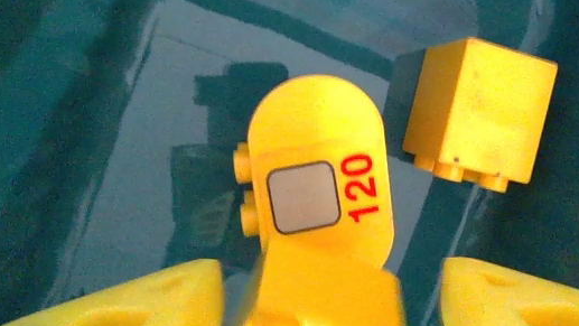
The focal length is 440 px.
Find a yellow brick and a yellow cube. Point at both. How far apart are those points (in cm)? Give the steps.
Yellow brick: pixel (317, 182), depth ~ 11.8 cm
Yellow cube: pixel (479, 109), depth ~ 13.1 cm
Gap across the image ~ 5.2 cm
Depth gap = 13.1 - 11.8 = 1.3 cm
Total distance = sqrt(gap across the image**2 + depth gap**2) = sqrt(5.2**2 + 1.3**2) = 5.4 cm
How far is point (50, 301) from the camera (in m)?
0.139
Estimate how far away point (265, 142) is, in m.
0.116
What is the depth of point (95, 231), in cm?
14.2
